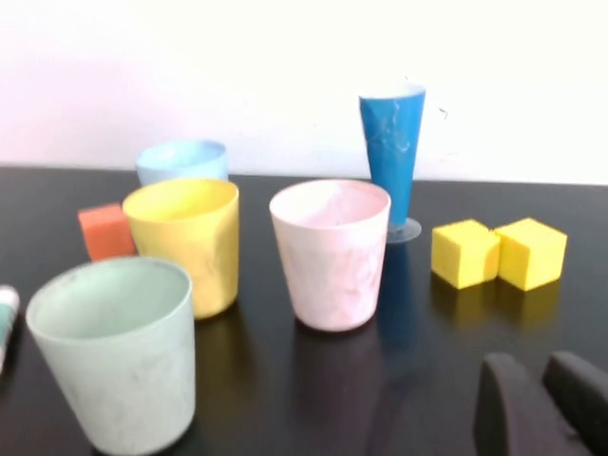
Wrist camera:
> What's the camera's distance to the blue cup at (391,119), in millimeters? Roughly is fine. Digits only.
441
> What's the camera's distance to the pink cup at (338,213), in millimeters? Roughly is fine. Digits only.
411
> What's the camera's distance to the yellow cup at (188,235), in millimeters? Roughly is fine. Digits only.
366
> What's the camera's distance to the orange cube at (104,225), in millimeters? Roughly is fine. Digits only.
470
> I'd like to know the width of the pink cup at (338,213). I need it in millimeters. Roughly is fine. Digits only.
65
> Can you estimate how long the pink cup at (338,213) is, in millimeters? Roughly is fine. Digits only.
106
